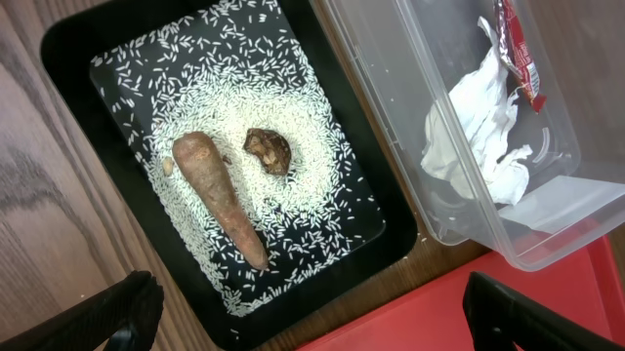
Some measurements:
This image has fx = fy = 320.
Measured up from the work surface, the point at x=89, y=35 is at 2cm.
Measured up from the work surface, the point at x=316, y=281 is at 0cm.
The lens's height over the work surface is 28cm.
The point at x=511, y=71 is 2cm above the work surface.
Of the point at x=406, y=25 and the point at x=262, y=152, the point at x=406, y=25 is higher.
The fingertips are 19cm off the work surface.
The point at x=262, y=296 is 0cm above the work surface.
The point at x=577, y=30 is 5cm above the work surface.
